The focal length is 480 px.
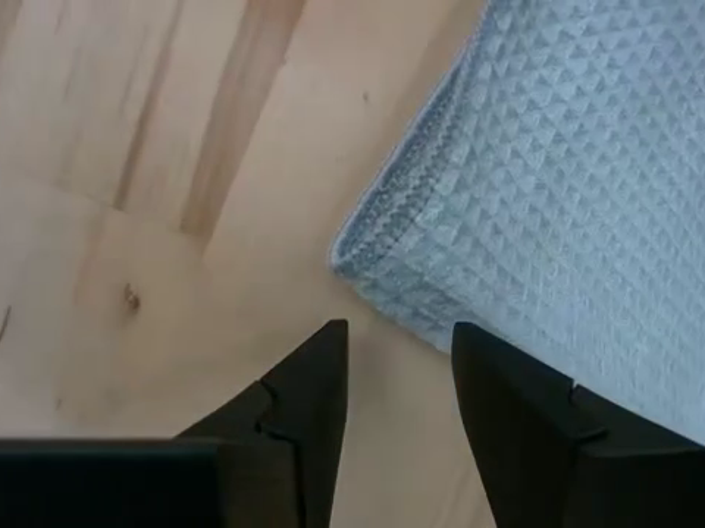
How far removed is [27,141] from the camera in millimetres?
81

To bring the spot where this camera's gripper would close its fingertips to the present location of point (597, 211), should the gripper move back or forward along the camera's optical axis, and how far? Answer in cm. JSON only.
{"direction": "forward", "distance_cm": 3.2}

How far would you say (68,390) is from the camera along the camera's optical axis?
8.9cm

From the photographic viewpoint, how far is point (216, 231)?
9.6cm

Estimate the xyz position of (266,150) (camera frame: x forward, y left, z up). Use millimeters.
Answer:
(98, 18, 23)

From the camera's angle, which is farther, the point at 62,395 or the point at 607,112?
the point at 607,112

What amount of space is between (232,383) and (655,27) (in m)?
0.16

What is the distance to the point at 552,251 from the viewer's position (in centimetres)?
13.6

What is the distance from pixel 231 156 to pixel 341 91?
0.03 metres

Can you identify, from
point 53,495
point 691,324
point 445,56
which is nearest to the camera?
point 53,495

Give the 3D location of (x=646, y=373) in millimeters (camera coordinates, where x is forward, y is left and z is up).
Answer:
(167, -106, -39)

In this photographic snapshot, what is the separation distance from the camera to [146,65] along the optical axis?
8.7 cm

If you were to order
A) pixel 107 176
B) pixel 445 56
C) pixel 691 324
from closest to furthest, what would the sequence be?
pixel 107 176 → pixel 445 56 → pixel 691 324

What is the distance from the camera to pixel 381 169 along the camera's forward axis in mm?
110

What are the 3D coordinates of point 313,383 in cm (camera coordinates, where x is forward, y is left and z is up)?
(7.4, 0.6, -1.9)

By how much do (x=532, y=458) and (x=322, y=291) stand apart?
0.186 feet

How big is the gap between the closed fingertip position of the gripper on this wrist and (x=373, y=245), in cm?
2.5

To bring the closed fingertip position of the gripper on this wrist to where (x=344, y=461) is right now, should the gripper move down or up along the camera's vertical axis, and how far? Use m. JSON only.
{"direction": "down", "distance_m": 0.029}

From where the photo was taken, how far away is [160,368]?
9.6 centimetres

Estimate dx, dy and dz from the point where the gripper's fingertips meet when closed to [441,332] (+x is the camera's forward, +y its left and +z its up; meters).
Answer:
(0.013, -0.011, 0.002)

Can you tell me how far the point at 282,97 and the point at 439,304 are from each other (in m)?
0.06

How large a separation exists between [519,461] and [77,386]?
3.13 inches

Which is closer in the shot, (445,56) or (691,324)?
(445,56)

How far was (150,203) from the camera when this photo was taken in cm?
9.0

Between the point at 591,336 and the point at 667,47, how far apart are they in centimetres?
9.3

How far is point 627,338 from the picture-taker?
0.16m
